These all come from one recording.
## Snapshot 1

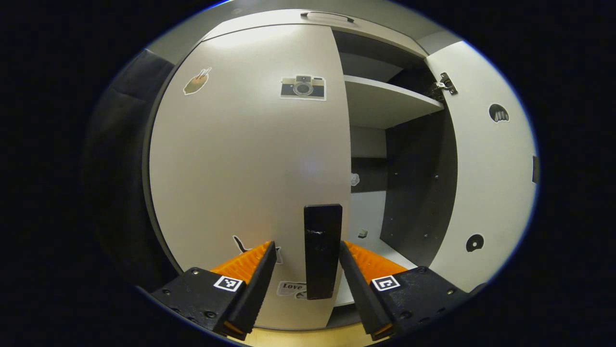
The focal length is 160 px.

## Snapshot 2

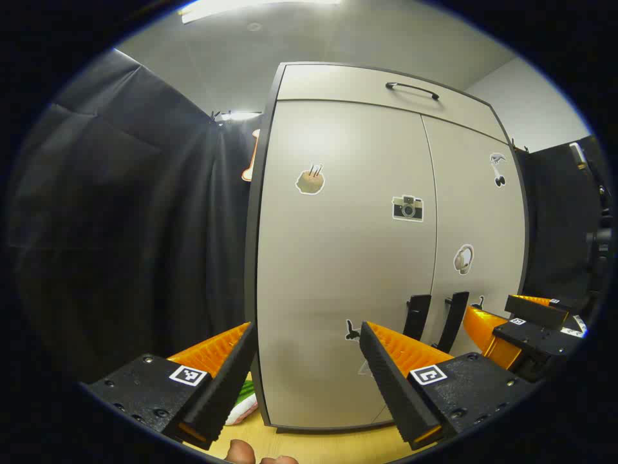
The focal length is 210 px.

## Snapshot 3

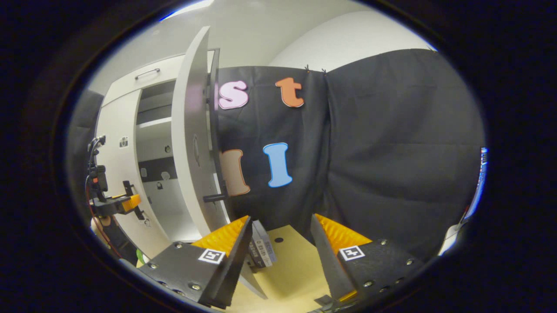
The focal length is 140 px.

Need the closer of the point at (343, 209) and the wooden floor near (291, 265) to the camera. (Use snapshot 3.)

The wooden floor near (291, 265)

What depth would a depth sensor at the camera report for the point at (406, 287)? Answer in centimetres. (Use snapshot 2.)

Around 26.1 centimeters

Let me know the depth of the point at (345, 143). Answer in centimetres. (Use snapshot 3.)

Around 109.9 centimeters

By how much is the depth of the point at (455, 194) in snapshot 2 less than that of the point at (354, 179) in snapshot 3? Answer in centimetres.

76.9 centimeters

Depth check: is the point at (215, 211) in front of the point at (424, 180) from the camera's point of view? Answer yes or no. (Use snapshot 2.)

No

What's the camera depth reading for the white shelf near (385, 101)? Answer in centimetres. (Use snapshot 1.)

Around 23.7 centimeters

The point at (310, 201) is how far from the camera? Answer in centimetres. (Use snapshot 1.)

Around 14.8 centimeters

